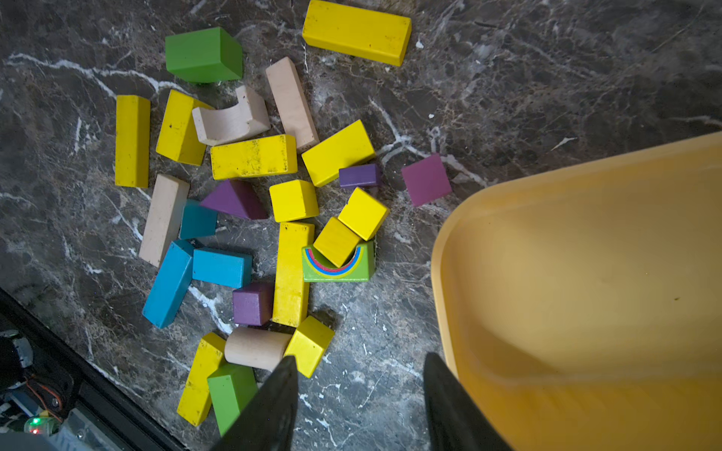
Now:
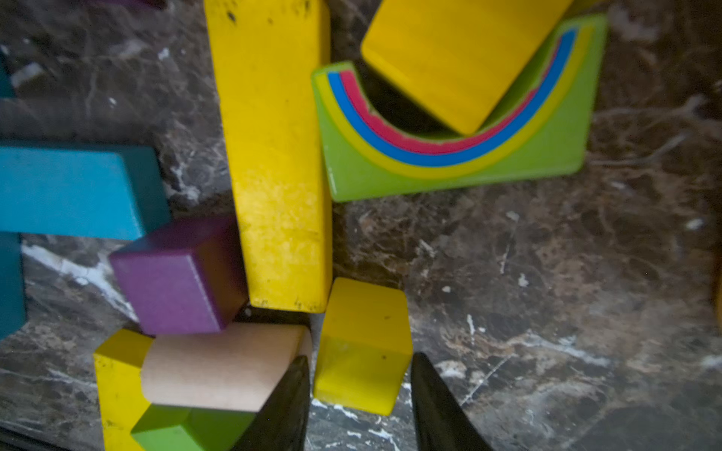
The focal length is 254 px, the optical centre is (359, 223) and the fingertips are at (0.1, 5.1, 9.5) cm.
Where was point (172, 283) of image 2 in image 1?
[248, 304]
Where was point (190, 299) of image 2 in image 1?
[253, 312]
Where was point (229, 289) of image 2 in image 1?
[267, 311]
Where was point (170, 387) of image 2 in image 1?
[236, 353]
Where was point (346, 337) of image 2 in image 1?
[304, 338]
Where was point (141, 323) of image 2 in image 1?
[222, 329]
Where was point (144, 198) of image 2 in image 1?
[245, 273]
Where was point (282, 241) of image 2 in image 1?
[288, 294]
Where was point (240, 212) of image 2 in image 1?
[276, 282]
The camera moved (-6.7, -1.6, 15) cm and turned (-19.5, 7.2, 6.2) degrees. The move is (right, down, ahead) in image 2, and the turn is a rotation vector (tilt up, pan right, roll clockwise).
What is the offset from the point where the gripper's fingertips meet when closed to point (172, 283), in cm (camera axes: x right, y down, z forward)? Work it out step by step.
In image 1: (248, 304)
Lens distortion: small, but non-square pixels can throw off triangulation
Estimated depth ≈ 7.7 cm
Right of the camera = (x - centre x) * depth / focal length = (172 - 359) * 7.7 / 254 = -5.7 cm
Down from the camera = (y - centre y) * depth / focal length = (283 - 223) * 7.7 / 254 = 1.8 cm
Offset = (right, down, depth) - fingertips = (-5.7, 1.8, 7.7) - (0.1, 5.1, 9.5) = (-5.8, -3.3, -1.8) cm
Between the fingers? no
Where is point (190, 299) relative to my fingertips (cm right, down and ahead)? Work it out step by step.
In image 1: (253, 312)
Lens distortion: small, but non-square pixels can throw off triangulation
Estimated depth ≈ 7.8 cm
Right of the camera = (x - centre x) * depth / focal length = (190 - 359) * 7.8 / 254 = -5.2 cm
Down from the camera = (y - centre y) * depth / focal length = (299 - 223) * 7.8 / 254 = 2.3 cm
Offset = (right, down, depth) - fingertips = (-5.2, 2.3, 7.8) - (0.1, 5.1, 9.5) = (-5.3, -2.8, -1.7) cm
Between the fingers? no
